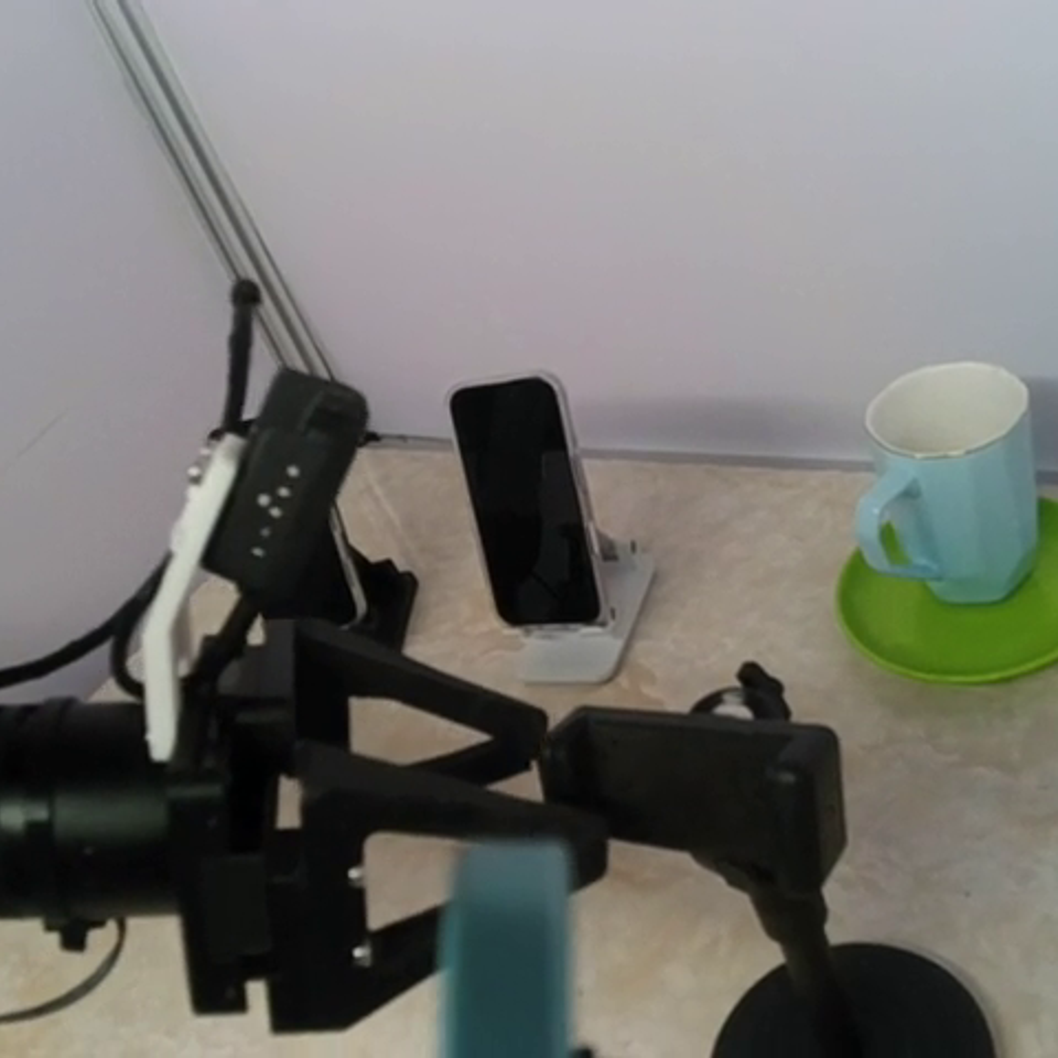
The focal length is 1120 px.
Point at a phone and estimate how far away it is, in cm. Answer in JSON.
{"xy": [514, 435], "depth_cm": 62.6}
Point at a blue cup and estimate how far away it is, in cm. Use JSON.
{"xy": [951, 424], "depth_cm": 57.1}
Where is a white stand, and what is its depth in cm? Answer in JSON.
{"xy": [574, 651], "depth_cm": 67.5}
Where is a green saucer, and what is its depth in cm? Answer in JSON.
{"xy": [920, 638], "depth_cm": 57.3}
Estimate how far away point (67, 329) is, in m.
0.869
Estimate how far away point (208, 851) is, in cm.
23.5
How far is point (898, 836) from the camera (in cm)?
48.9
